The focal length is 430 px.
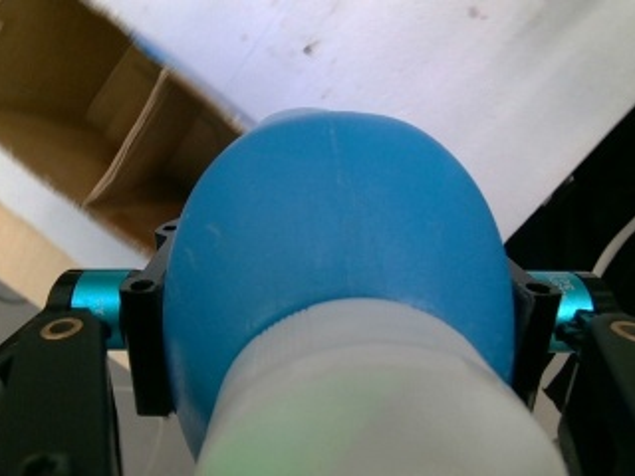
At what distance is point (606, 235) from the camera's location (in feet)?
1.801

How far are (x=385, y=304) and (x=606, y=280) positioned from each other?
562 millimetres

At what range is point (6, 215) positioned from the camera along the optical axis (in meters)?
0.417

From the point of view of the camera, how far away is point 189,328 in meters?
0.082

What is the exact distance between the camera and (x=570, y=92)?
39.8 cm

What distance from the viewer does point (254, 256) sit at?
8.0cm

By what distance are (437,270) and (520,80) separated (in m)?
0.378

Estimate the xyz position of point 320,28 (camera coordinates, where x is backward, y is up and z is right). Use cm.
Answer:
(-37.8, 18.4, 0.2)

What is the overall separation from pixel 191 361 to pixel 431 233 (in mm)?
52

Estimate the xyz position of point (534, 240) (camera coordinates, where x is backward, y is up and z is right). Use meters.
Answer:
(-0.562, -0.004, 0.270)

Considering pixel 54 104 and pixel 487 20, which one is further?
pixel 487 20

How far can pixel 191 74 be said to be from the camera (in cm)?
37.8

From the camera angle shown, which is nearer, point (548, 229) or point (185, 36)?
point (185, 36)

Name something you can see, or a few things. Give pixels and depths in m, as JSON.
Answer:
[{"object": "bottle", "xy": [338, 268], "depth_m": 0.078}]

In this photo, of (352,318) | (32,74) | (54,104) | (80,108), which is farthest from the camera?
(80,108)

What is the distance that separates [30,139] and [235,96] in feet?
0.580

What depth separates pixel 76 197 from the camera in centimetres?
25.1

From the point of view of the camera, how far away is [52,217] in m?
0.415
